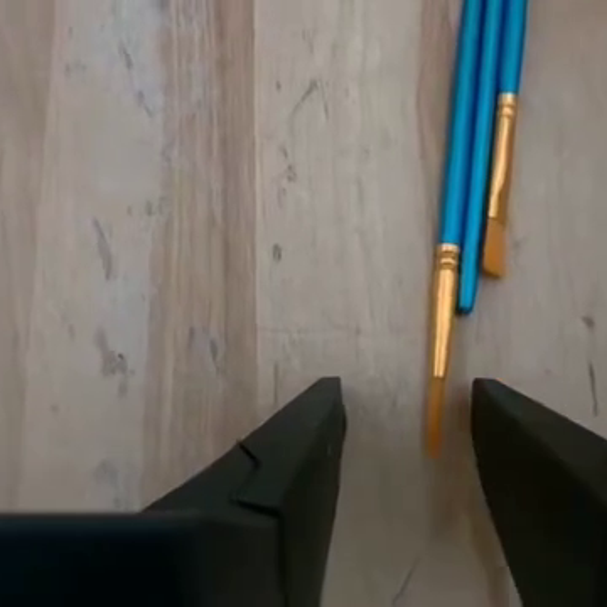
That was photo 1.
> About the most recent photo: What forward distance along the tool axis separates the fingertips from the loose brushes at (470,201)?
0.4 inches
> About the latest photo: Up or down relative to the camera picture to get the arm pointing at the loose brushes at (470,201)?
up
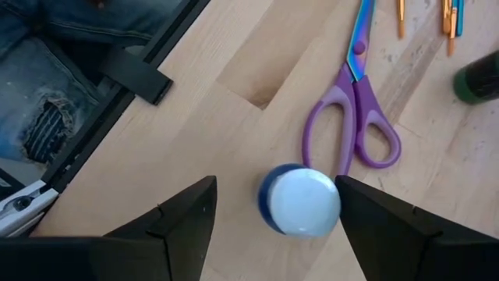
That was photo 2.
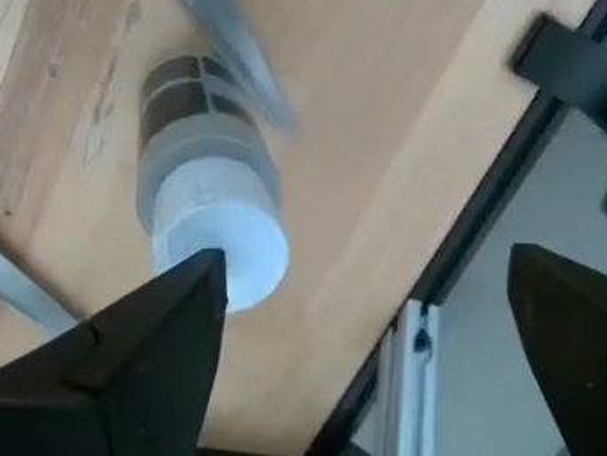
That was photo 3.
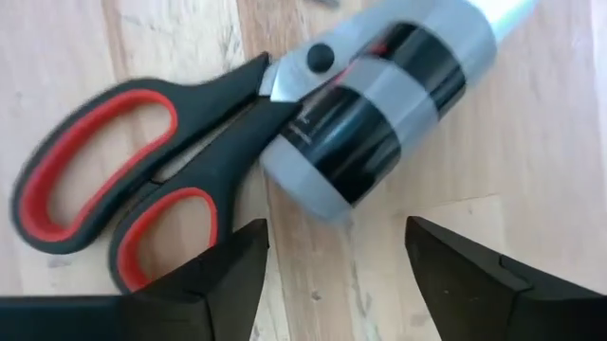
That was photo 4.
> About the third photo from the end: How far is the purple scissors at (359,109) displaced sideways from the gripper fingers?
right by 2.9 inches
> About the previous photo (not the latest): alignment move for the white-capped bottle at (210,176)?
left by 1.2 inches, up by 0.5 inches
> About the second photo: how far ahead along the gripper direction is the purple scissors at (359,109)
3.9 inches
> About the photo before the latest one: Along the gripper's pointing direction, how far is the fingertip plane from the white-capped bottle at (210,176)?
0.4 inches
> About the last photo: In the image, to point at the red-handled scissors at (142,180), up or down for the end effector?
up
